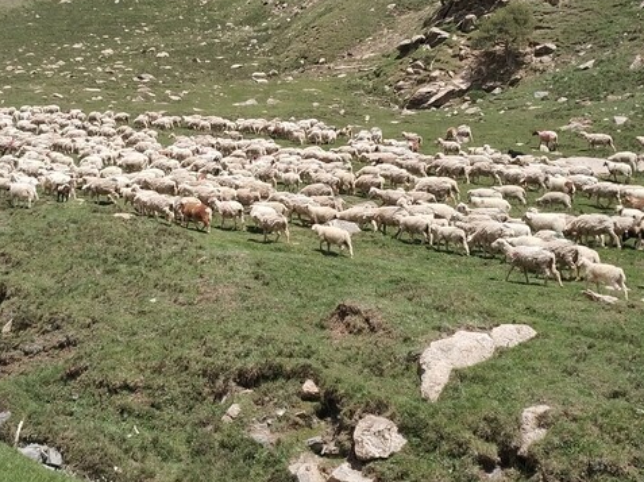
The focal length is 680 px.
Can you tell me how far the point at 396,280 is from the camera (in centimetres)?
2051

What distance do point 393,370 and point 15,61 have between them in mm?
62574

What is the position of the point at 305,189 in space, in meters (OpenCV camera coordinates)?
(-0.79, -2.28, 29.76)

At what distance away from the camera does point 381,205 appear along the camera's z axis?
2838 centimetres

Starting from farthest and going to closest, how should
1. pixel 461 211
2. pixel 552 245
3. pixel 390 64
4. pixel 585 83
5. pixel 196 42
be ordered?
pixel 196 42
pixel 390 64
pixel 585 83
pixel 461 211
pixel 552 245

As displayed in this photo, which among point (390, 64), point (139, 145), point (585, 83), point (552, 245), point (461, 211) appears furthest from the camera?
point (390, 64)

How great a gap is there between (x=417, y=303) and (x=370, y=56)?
45.0 metres

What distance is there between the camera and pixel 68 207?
87.6ft

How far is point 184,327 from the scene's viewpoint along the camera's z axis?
715 inches

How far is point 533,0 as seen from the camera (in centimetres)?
5662

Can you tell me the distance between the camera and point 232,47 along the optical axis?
233ft

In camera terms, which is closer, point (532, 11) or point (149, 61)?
point (532, 11)

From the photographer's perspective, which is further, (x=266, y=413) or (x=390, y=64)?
(x=390, y=64)

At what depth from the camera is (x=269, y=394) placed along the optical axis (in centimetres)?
1623

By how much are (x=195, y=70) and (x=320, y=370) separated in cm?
5252

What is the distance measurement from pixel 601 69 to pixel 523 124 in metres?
9.55

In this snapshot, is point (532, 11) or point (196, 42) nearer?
point (532, 11)

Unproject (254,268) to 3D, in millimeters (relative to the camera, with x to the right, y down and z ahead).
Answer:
(-2146, 776, 21280)

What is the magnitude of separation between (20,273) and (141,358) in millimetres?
6822

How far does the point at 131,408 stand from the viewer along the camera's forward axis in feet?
53.2

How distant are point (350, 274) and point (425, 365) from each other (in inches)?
223

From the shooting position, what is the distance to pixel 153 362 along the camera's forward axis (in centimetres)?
1719

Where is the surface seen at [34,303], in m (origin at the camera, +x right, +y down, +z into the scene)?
(-8.64, 1.88, 19.88)
